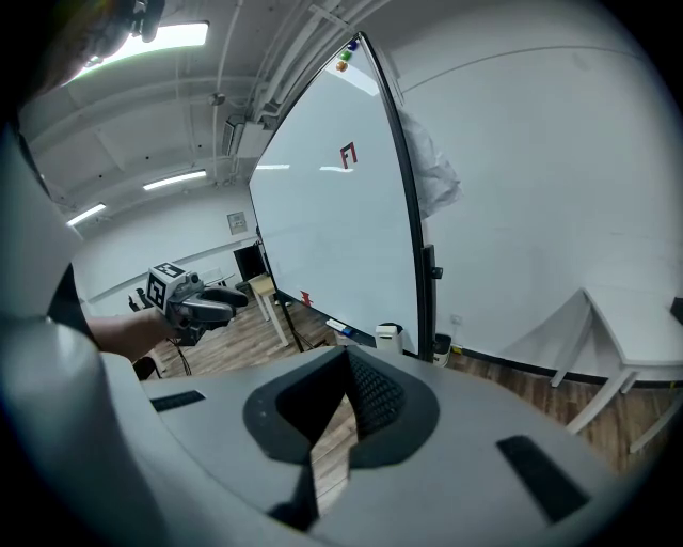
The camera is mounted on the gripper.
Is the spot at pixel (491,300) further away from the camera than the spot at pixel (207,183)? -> No
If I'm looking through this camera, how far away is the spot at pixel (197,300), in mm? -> 227
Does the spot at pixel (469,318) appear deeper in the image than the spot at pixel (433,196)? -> Yes
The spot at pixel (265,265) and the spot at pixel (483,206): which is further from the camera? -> spot at pixel (265,265)
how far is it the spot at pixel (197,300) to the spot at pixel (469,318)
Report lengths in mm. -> 1538
